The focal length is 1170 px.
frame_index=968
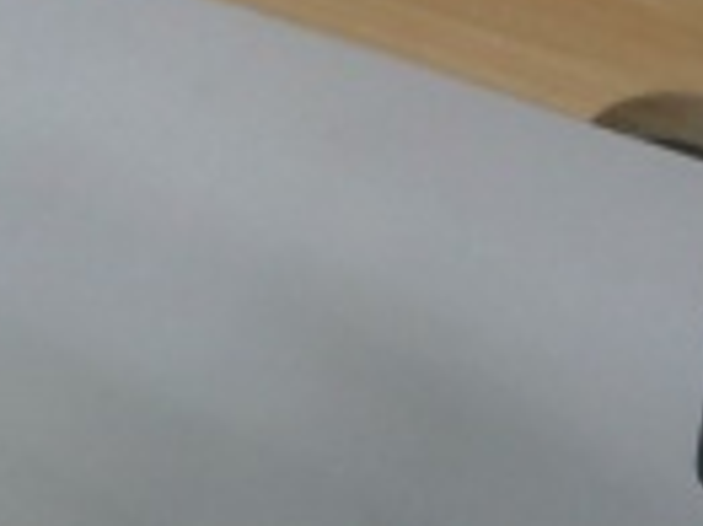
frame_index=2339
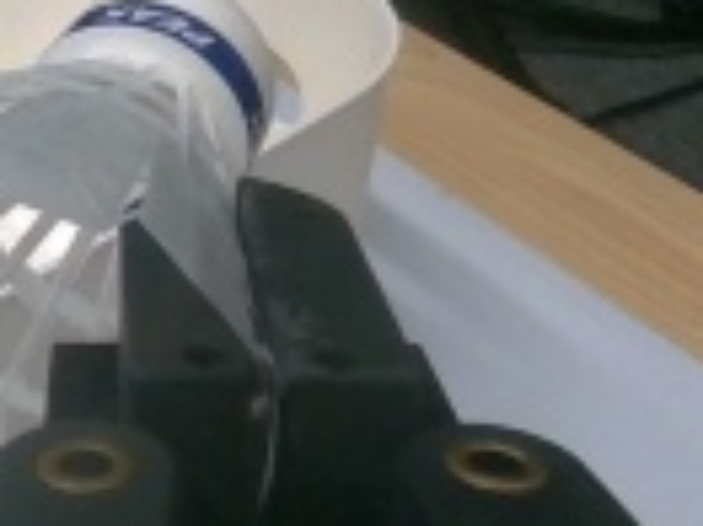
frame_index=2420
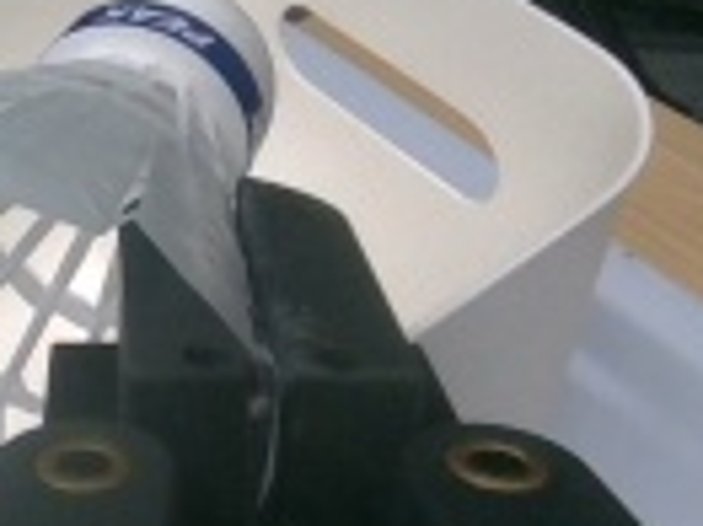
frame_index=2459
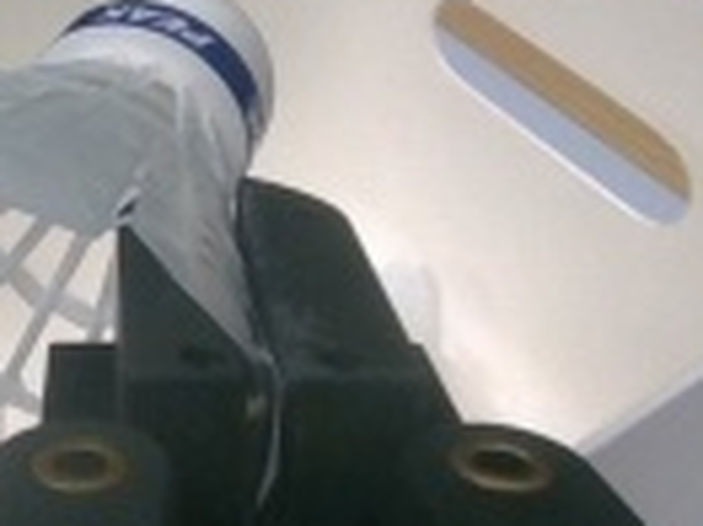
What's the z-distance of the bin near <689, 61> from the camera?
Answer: 25.9cm.
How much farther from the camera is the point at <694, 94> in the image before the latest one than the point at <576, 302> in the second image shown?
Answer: 109.2cm.
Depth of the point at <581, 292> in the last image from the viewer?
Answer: 31.3cm.
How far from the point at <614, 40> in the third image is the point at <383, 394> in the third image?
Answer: 149.1cm.
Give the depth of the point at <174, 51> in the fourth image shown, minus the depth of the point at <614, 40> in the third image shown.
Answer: -135.1cm.
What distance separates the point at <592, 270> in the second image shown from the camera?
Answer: 47.8cm.
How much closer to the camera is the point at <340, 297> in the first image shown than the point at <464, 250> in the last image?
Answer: 9.8cm.
